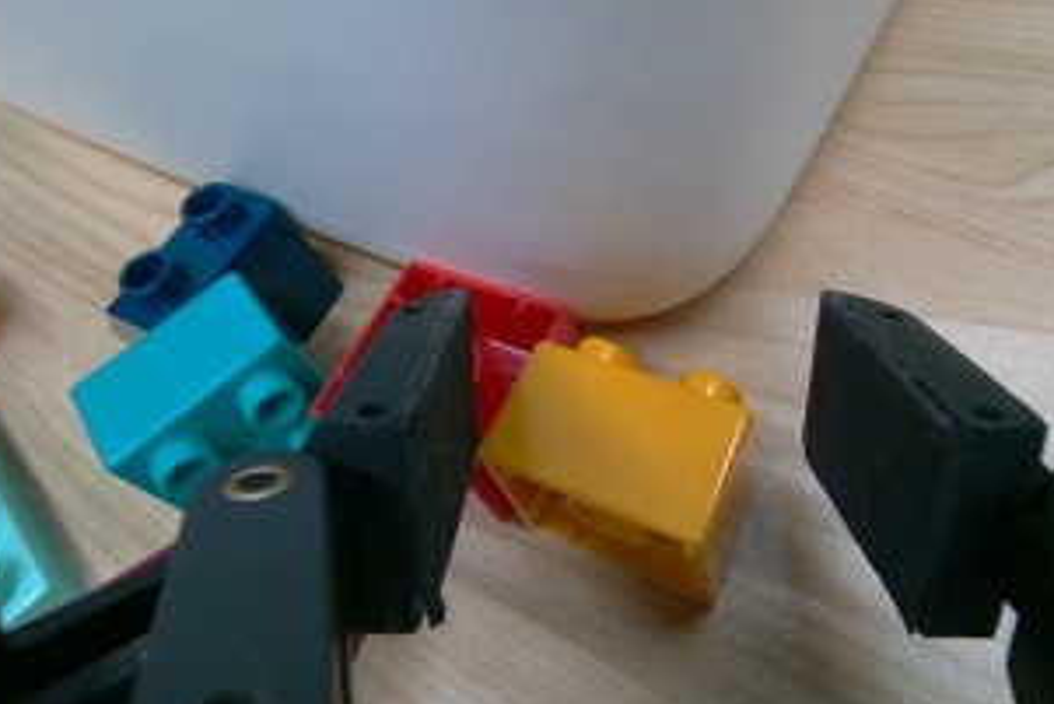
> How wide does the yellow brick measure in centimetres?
Approx. 3.0 centimetres.
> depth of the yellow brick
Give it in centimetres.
Approx. 9.5 centimetres.
